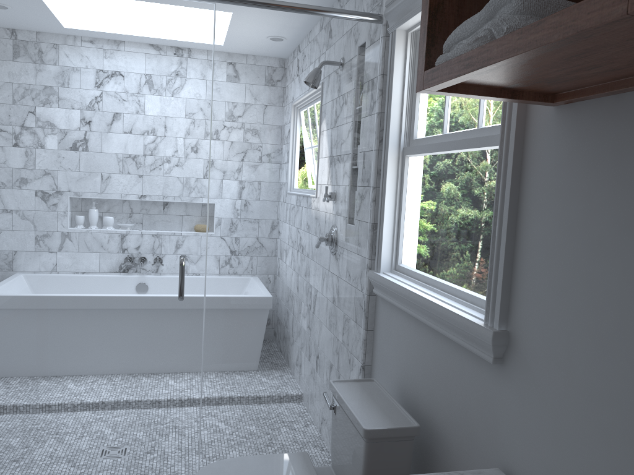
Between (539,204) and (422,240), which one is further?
(422,240)

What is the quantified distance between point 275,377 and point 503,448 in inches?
166

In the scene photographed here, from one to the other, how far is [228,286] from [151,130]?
210 centimetres

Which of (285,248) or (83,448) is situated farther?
(285,248)

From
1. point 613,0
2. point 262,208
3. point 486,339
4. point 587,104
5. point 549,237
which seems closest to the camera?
point 613,0

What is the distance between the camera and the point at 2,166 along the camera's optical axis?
19.7 feet

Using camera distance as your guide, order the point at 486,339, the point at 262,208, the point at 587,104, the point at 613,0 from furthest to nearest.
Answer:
the point at 262,208
the point at 486,339
the point at 587,104
the point at 613,0

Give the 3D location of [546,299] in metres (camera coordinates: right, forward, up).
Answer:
(0.55, 1.32, -0.15)

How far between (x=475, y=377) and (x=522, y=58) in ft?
3.41

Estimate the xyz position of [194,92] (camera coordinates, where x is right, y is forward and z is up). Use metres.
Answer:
(-1.54, 6.91, 1.83)

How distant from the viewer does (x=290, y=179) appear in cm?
672

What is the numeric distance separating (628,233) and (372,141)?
4.72 m

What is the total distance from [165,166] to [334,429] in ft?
16.3

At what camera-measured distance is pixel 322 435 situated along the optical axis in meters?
5.01

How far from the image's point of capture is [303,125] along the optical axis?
6.99 m

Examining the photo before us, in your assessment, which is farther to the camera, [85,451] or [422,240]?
[422,240]

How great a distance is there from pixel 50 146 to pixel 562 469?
20.6 ft

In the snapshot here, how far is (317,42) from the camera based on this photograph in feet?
22.4

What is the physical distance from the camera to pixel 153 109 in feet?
21.9

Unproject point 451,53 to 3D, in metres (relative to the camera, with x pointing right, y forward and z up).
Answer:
(0.27, 1.09, 0.37)

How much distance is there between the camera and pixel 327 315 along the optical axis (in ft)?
17.2

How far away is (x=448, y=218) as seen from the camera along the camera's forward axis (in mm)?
12741

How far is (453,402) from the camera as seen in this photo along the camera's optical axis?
175 cm
